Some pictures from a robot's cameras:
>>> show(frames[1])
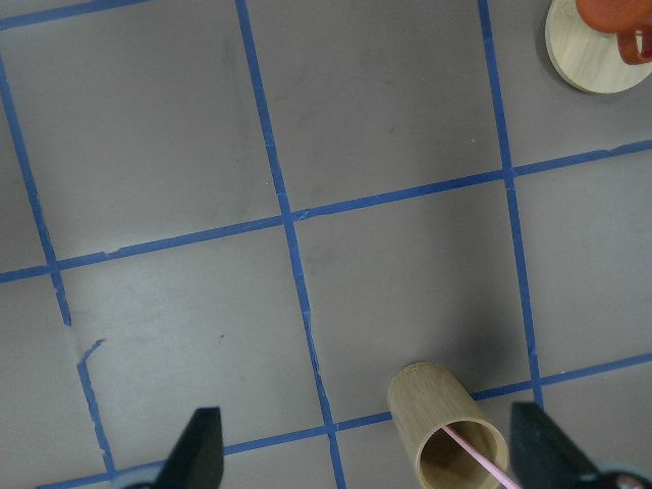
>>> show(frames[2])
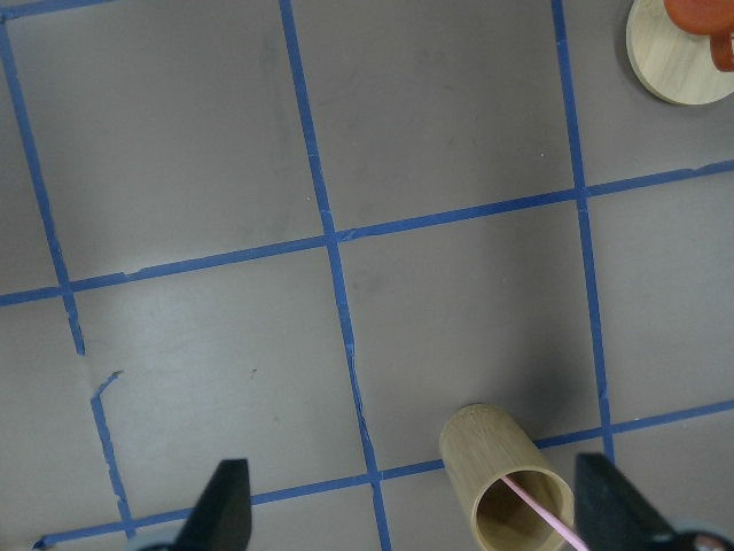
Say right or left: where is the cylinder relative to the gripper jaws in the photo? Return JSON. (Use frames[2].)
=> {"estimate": "right"}
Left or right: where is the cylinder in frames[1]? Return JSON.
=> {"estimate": "right"}
